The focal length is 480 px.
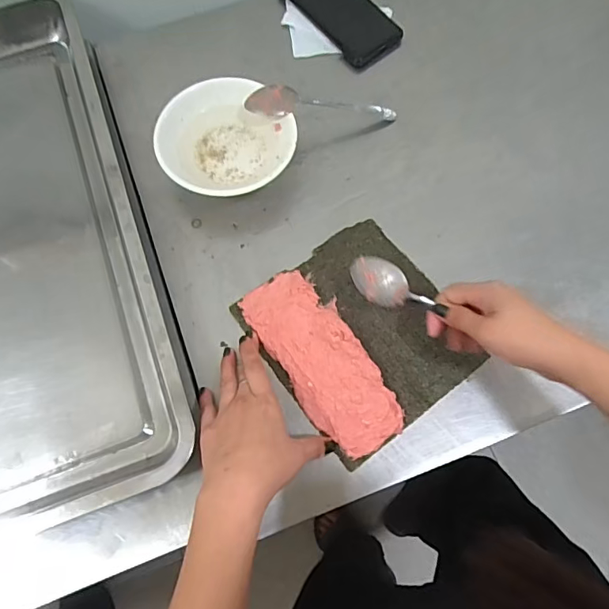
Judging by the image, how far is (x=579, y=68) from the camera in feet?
1.858

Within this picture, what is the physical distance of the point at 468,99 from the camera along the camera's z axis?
56.7 centimetres

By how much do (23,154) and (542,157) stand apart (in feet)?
2.071

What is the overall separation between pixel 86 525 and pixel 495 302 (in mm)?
402

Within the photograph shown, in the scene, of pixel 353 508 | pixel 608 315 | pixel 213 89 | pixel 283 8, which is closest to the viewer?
pixel 608 315

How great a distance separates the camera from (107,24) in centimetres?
61.4

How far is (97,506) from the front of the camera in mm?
429

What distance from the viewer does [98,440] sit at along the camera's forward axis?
0.443 m

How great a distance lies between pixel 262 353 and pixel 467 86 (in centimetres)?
40.3

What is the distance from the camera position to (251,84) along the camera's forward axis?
0.534 meters

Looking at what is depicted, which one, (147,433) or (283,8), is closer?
(147,433)

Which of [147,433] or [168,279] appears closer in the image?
[147,433]

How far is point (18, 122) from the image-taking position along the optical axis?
23.93 inches

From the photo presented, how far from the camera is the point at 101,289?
49.2 centimetres

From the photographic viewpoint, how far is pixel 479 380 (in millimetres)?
461

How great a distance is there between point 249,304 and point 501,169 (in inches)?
12.42

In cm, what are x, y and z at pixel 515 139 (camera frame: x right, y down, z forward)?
(23.7, -18.5, 53.9)

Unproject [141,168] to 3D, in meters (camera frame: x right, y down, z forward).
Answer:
(-0.184, -0.152, 0.539)

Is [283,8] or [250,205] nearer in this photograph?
[250,205]

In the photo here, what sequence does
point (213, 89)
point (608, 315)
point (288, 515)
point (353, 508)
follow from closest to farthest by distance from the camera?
point (288, 515), point (608, 315), point (213, 89), point (353, 508)

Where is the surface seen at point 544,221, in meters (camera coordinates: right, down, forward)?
(0.258, -0.089, 0.516)

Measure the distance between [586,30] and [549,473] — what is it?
3.223 ft

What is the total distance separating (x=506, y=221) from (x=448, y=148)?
107 mm
